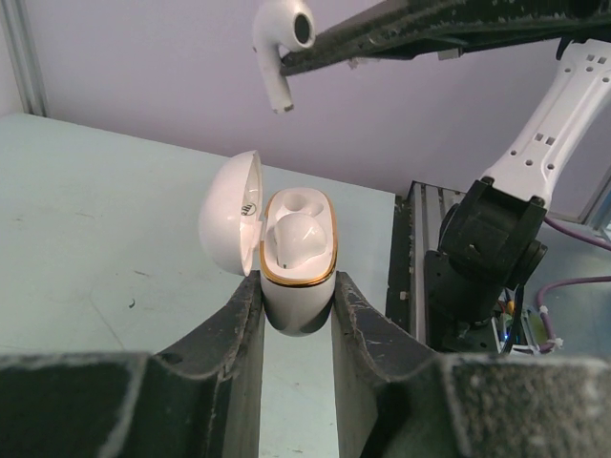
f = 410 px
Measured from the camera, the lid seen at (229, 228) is 4.2 in away.
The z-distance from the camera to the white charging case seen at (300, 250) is 4.4 in.
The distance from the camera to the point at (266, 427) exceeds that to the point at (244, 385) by 9.5 in.
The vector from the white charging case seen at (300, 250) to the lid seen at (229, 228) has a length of 0.8 in.
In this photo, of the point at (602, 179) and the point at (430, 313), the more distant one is the point at (602, 179).
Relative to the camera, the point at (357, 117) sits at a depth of 26.8 in.
